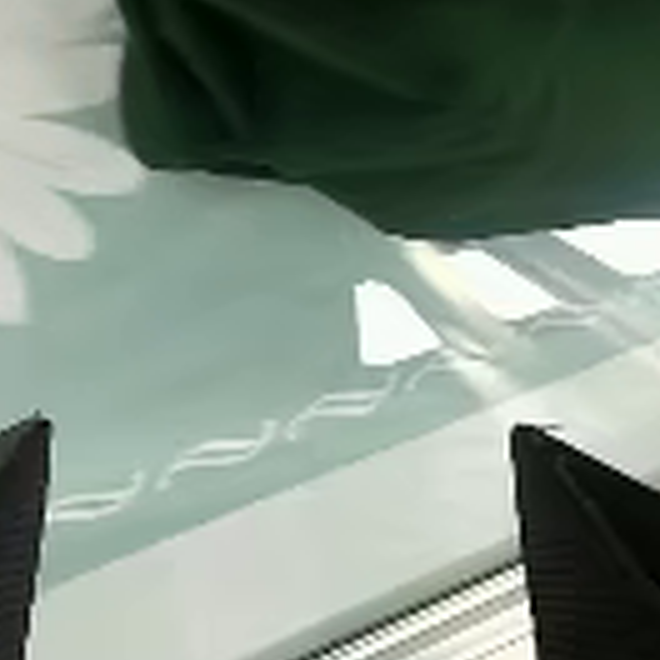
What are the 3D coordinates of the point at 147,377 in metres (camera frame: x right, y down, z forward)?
(-0.043, 0.011, 0.281)

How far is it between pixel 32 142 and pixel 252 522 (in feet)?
0.382

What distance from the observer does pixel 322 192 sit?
279 millimetres

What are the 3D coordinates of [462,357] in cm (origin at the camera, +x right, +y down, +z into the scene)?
(3.5, 0.7, 31.8)

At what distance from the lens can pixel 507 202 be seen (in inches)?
11.77

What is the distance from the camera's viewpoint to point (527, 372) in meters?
0.330

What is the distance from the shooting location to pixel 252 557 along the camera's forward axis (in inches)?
12.40

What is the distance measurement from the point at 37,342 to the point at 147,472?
45 millimetres

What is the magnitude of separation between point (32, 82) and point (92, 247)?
1.54 inches

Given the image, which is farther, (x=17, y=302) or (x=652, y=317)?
(x=652, y=317)

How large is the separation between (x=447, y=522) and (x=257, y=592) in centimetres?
5.8

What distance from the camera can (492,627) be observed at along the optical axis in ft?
1.188

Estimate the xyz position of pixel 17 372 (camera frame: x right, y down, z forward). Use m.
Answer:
(-0.070, 0.010, 0.267)

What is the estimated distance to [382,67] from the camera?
268 millimetres

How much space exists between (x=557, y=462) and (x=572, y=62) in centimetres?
19.5

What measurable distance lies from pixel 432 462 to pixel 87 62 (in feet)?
0.478

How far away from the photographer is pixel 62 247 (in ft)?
0.852

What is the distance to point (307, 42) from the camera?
0.854 ft

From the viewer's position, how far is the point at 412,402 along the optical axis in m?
0.317

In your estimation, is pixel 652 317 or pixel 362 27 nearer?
pixel 362 27

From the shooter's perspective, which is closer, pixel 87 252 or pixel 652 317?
pixel 87 252
